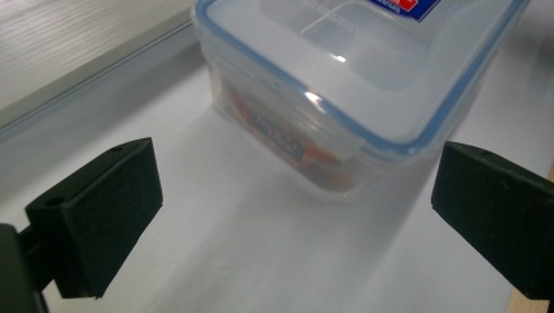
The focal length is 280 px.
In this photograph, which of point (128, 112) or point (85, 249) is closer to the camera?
point (85, 249)

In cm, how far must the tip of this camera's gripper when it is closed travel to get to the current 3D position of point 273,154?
6.3

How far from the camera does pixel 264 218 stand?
0.153 metres

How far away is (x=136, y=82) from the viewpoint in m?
0.188

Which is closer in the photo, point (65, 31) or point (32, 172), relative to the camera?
point (32, 172)

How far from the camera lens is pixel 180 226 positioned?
145 millimetres

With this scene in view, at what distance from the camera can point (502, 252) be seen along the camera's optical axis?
2.79 inches

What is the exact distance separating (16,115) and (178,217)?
10.9 cm

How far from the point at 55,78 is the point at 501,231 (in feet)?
0.716

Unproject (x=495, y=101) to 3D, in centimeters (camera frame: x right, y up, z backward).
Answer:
(17.4, 4.4, -22.4)

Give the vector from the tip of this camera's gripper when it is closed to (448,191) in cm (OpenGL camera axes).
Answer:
(4.2, -0.8, 2.7)

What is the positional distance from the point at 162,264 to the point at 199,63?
13.8cm

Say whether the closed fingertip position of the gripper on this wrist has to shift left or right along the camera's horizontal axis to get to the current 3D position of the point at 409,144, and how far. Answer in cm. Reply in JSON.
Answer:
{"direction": "right", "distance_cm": 4.2}

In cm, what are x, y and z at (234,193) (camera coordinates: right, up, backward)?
(-2.4, -2.1, -15.8)

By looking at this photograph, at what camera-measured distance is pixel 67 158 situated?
15.6 centimetres

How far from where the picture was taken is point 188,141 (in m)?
0.171

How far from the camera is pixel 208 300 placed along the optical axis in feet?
0.427

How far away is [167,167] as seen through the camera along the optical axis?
161 millimetres

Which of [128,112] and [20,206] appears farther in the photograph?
[128,112]

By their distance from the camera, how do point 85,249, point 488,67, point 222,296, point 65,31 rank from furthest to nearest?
point 488,67
point 65,31
point 222,296
point 85,249

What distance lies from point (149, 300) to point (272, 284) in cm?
5.6

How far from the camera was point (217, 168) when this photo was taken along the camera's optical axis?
0.164m

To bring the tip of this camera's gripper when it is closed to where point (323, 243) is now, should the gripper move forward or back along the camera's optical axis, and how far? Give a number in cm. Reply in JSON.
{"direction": "forward", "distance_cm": 3.8}

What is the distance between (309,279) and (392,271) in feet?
0.147

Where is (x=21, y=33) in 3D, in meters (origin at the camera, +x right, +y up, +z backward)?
(-0.163, 0.079, -0.180)

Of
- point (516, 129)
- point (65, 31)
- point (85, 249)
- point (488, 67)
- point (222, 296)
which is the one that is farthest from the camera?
point (488, 67)

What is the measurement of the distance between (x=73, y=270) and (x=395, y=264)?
14.2 cm
